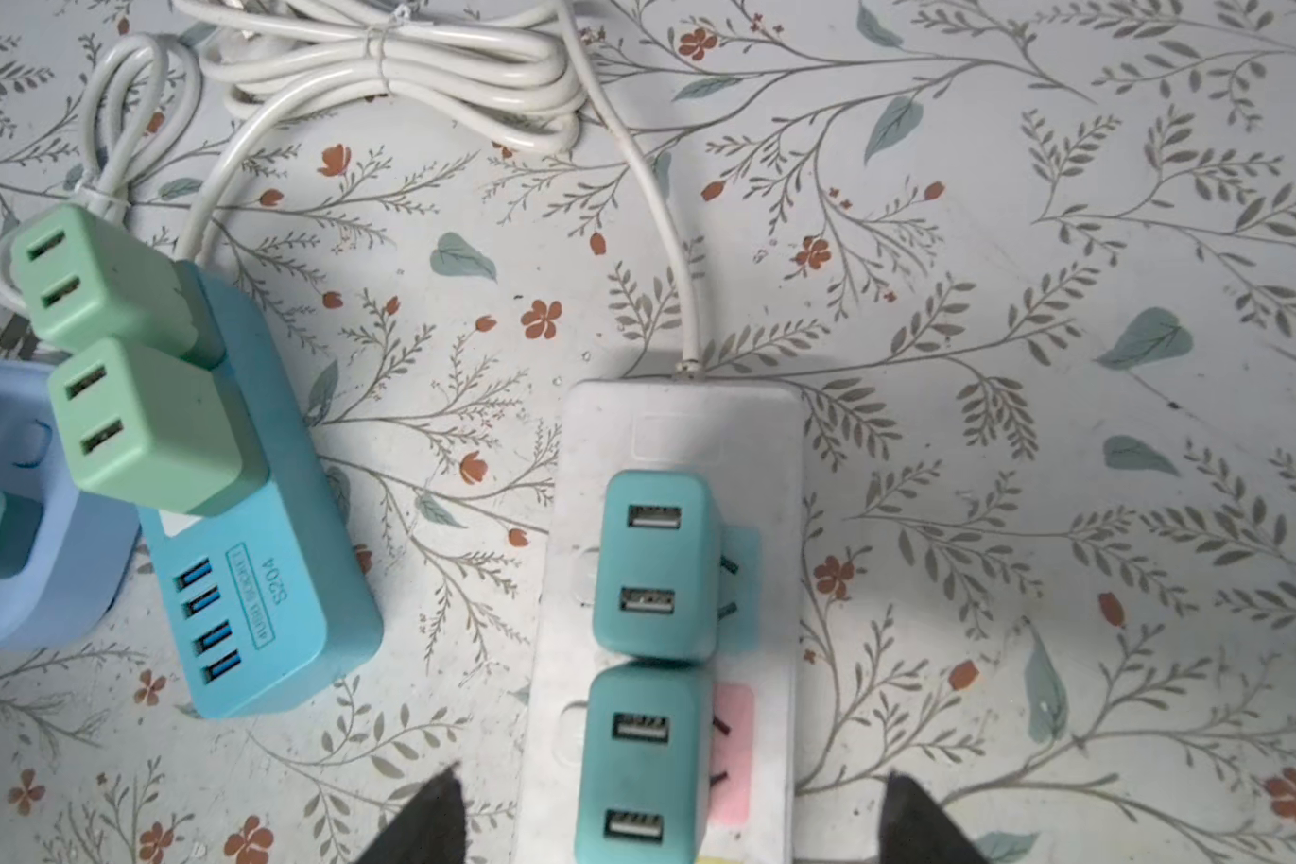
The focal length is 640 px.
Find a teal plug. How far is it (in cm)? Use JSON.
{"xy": [656, 561], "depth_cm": 14.7}
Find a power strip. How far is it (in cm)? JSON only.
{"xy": [682, 424], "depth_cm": 20.2}
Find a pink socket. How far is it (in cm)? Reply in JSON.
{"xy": [732, 748], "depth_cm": 17.7}
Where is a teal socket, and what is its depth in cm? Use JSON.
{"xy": [746, 582], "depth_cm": 18.8}
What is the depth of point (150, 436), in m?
0.174
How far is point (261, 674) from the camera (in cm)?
20.0
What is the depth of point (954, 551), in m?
0.211
